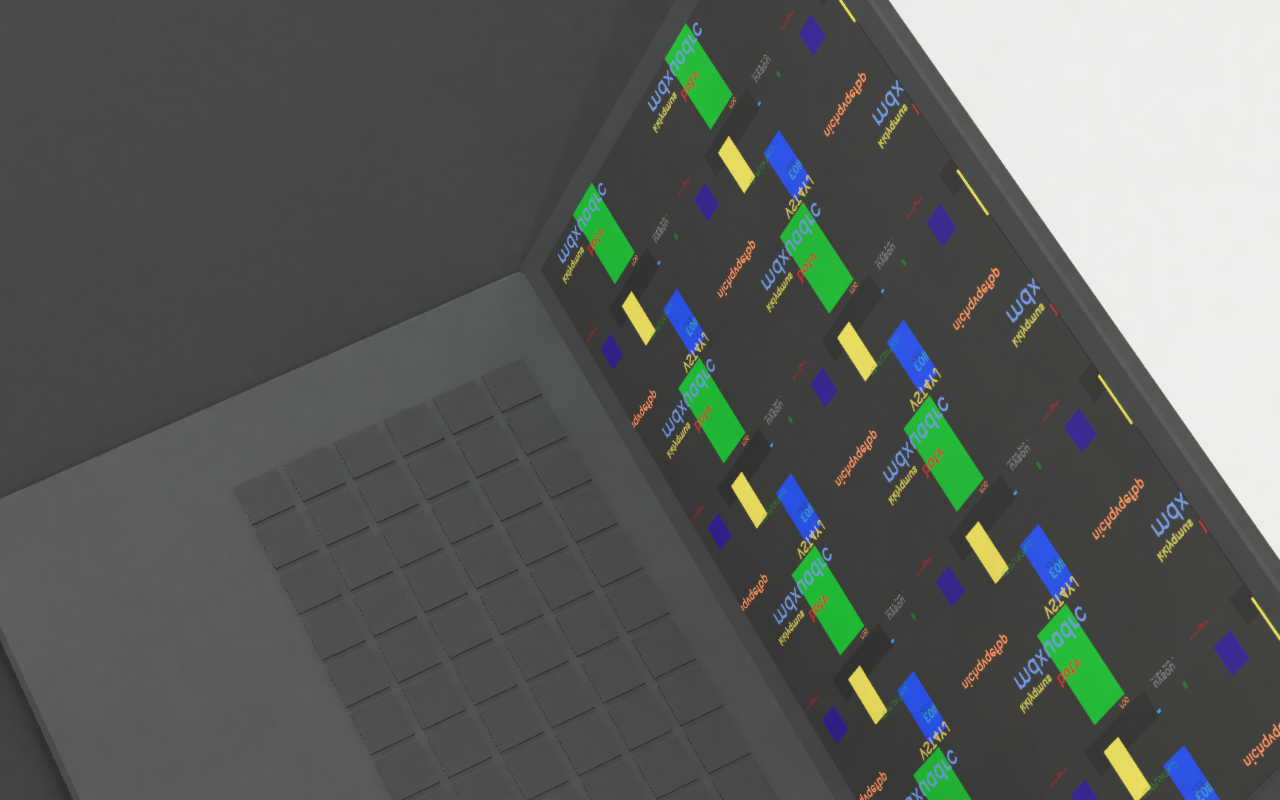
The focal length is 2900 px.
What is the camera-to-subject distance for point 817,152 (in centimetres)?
90.7

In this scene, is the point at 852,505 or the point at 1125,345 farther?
the point at 852,505

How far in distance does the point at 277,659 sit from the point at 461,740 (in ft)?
0.23

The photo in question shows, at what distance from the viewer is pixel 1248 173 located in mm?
1825

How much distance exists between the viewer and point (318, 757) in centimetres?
95.2

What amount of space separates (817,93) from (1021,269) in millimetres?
100

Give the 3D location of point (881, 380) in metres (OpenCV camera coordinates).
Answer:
(0.075, -0.006, 0.898)

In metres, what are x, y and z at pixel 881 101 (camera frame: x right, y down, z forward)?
(0.073, -0.090, 0.880)

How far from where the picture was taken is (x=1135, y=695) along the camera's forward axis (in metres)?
0.83

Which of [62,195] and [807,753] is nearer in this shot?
[807,753]

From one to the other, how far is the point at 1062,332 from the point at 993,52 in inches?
41.76

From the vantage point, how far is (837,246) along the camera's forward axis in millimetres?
906

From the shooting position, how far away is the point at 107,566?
3.233 feet

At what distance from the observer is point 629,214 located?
98.8cm

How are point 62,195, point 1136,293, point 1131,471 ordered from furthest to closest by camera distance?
point 1136,293 → point 62,195 → point 1131,471

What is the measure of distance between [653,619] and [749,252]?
131 mm

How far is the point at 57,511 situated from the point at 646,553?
0.664 ft

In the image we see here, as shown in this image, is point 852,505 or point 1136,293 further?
point 1136,293

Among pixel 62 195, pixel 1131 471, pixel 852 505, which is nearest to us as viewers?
pixel 1131 471

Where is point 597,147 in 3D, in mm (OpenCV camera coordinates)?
(-15, -87, 998)

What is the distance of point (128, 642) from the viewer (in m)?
0.97

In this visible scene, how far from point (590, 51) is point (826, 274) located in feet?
0.75

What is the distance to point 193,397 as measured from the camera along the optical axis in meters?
1.03
